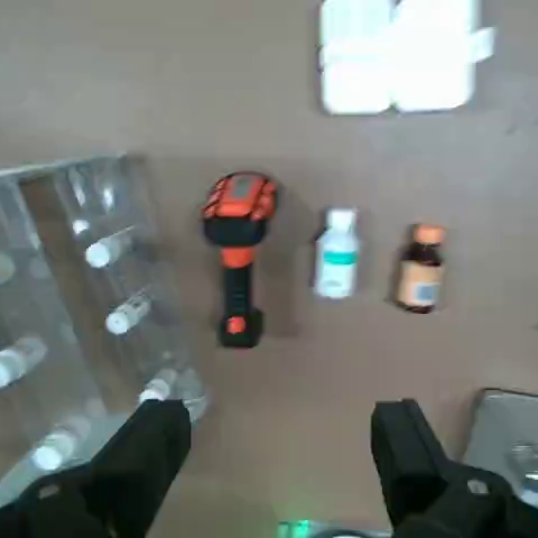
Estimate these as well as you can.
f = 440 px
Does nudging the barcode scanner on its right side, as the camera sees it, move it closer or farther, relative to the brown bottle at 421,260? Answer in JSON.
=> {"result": "farther"}
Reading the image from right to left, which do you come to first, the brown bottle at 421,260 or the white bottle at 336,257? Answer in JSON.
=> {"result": "the brown bottle"}
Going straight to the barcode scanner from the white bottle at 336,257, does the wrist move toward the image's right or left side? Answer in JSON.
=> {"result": "left"}
